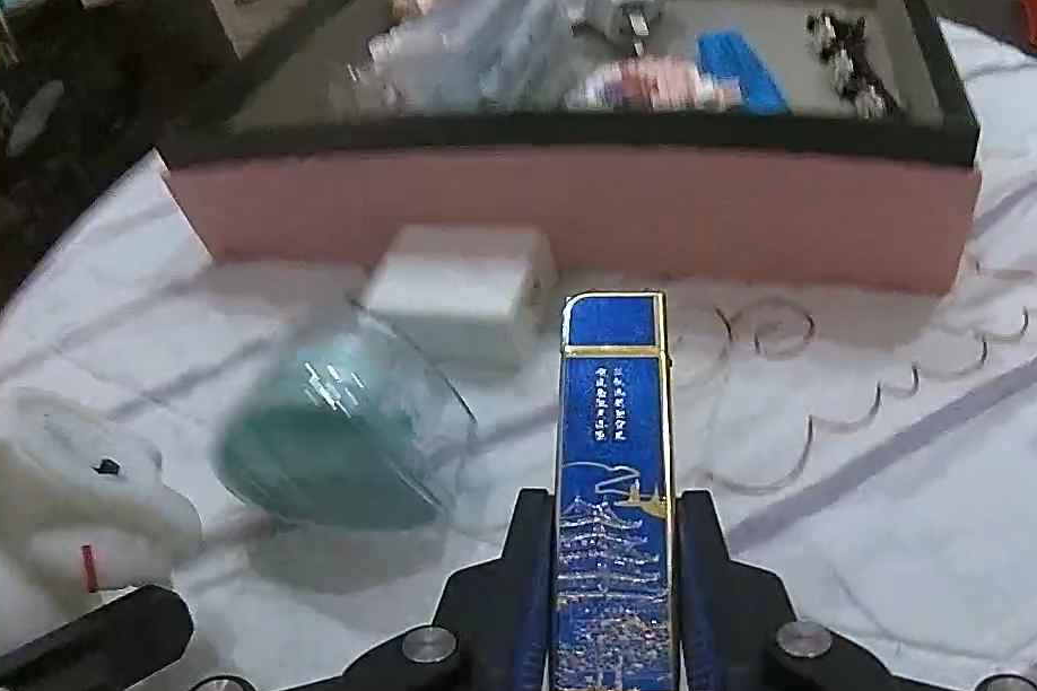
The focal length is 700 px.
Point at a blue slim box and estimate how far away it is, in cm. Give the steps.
Location: (615, 515)
Endpoints: (555, 504), (674, 507)
Size in pixels = √((674 - 555)² + (507 - 504)²) = 119 px
True size ≈ 1.9 cm
Distance = focal length × true size / size in pixels = 700 × 1.9 / 119 = 11.2 cm
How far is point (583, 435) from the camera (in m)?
0.115
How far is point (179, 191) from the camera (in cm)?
23.2
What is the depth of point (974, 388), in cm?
17.2
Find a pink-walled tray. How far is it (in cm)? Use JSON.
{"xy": [578, 216], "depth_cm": 20.4}
